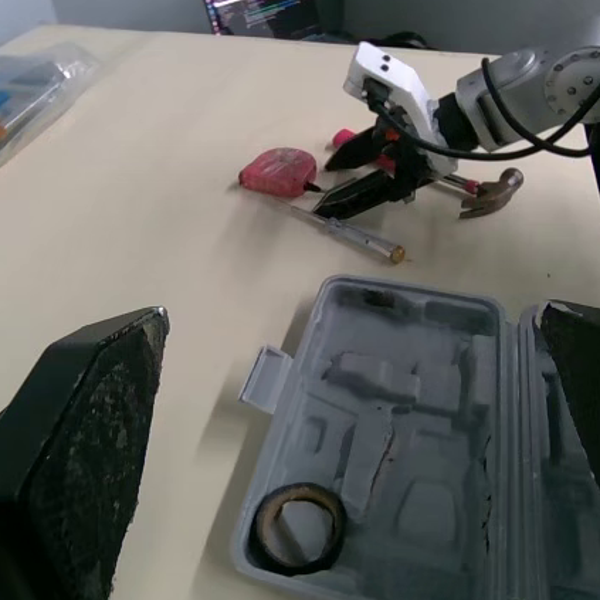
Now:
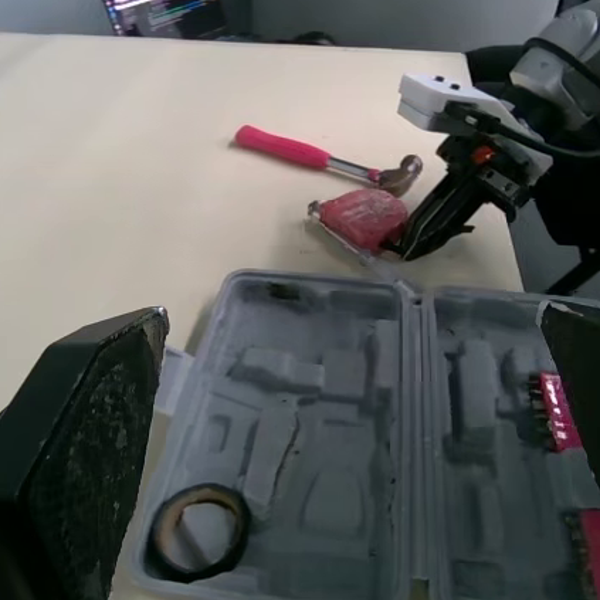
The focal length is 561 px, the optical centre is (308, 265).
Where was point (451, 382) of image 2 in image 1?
[550, 404]
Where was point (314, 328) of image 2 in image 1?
[409, 338]
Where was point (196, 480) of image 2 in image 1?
[294, 478]
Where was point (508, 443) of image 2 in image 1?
out of view
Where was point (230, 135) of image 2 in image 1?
[327, 138]
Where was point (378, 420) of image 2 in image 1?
[472, 436]
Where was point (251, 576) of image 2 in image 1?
[349, 577]
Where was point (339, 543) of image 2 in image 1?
[433, 555]
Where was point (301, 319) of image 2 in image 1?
[396, 328]
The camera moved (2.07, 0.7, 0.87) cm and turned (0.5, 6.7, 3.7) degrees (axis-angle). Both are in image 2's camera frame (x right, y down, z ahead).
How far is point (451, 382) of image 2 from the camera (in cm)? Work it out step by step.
In image 1: (550, 404)
Lens distortion: small
Corrected for the turn = (550, 404) rotated by (-0.5, -6.7, -3.7) degrees = (484, 390)
Shift in x = 484 - 451 = 33 px
Pixels from centre = 484 - 308 = 176 px
Depth = (focal length × move right - pixels from centre × move ahead) / shift = (561 × 2.07 - 176 × 0.87) / 33 = (1161.27 - 153.12) / 33 = 1008.15 / 33 = 30.6 cm
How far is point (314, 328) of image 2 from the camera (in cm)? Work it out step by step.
In image 1: (409, 338)
Lens distortion: small
Corrected for the turn = (409, 338) rotated by (-0.5, -6.7, -3.7) degrees = (347, 337)
Shift in x = 347 - 314 = 33 px
Pixels from centre = 347 - 308 = 39 px
Depth = (focal length × move right - pixels from centre × move ahead) / shift = (561 × 2.07 - 39 × 0.87) / 33 = (1161.27 - 33.93) / 33 = 1127.34 / 33 = 34.2 cm
